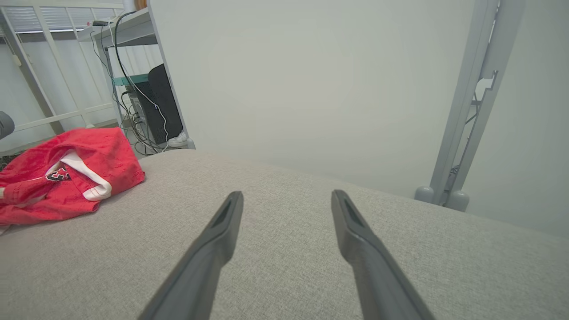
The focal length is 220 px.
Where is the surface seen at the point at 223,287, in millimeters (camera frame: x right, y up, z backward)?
(-52, -96, -189)

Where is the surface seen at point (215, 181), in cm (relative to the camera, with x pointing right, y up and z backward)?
(-11.5, -0.8, -37.2)

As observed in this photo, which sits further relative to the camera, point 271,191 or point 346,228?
point 271,191

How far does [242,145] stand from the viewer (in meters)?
0.852

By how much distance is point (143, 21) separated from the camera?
942 mm

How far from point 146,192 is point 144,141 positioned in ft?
5.592

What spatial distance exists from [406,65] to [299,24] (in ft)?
0.884

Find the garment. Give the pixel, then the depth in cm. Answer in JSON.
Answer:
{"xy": [66, 178], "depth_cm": 32.5}

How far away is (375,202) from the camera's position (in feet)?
0.960

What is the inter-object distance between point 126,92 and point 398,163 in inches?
74.90

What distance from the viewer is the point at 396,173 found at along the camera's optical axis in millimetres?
564

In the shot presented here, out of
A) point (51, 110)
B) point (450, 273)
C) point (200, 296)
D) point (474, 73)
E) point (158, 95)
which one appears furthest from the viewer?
point (51, 110)

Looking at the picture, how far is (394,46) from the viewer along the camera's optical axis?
44.7 centimetres

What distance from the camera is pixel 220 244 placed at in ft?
0.259

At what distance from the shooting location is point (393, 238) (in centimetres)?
22.8

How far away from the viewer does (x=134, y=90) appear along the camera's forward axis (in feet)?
5.105

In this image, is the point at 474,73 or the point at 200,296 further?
the point at 474,73

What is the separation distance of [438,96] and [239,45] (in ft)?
1.801
